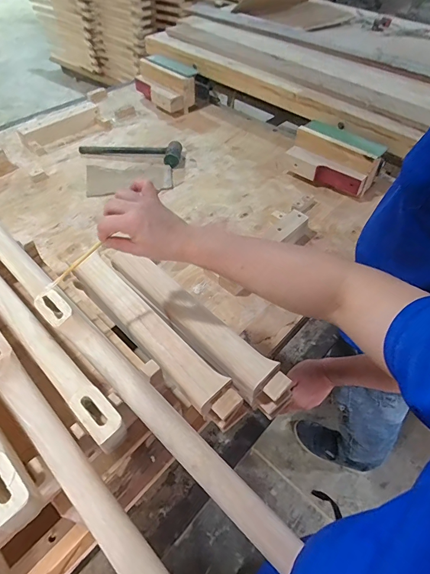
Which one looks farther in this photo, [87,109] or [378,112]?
[87,109]

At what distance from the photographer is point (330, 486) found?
1.229 metres

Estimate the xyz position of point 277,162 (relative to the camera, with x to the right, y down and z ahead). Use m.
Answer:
(0.195, -0.390, 1.095)

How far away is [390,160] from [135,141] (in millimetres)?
790

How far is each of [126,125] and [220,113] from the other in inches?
13.73

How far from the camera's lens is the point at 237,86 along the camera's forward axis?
4.019 ft

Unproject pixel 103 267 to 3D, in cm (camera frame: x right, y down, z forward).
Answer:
(-19.6, -3.4, 63.1)

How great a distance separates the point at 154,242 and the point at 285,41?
1.348 meters

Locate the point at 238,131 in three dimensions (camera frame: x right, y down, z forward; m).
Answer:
(0.084, -0.556, 1.248)

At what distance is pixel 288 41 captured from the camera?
53.60 inches

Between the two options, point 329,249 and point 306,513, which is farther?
point 306,513

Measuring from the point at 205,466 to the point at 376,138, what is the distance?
0.979 m

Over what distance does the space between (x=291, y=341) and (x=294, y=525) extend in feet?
2.635

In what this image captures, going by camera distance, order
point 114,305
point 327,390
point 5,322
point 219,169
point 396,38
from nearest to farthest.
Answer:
1. point 5,322
2. point 114,305
3. point 327,390
4. point 219,169
5. point 396,38

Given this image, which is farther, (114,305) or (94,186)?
(94,186)

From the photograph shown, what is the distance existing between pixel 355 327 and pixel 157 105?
4.041ft

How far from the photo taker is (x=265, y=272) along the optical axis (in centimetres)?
41.7

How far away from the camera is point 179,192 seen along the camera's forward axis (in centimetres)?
103.2

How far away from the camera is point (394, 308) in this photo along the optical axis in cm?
32.1

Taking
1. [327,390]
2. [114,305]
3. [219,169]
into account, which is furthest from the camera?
[219,169]

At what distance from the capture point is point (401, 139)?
961 millimetres

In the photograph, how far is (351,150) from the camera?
0.950 metres

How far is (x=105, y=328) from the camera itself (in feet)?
1.792
